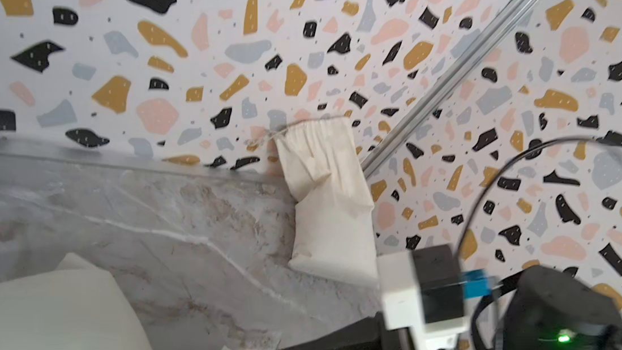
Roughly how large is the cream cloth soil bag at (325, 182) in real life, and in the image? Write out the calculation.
Actual span ≈ 27.4 cm
Edges: (319, 119), (336, 279)
Span in the image = √((336 - 319)² + (279 - 119)²) = 161 px
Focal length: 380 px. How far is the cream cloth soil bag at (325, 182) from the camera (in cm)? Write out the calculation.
Distance from the camera = focal length · actual span / span in the image = 380 · 27.4 / 161 = 64.7 cm
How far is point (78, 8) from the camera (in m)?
0.384
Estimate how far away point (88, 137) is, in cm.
49.6
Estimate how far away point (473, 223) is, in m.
0.807
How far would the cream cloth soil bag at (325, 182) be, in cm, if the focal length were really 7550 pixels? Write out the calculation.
Distance from the camera = focal length · actual span / span in the image = 7550 · 27.4 / 161 = 1284.9 cm
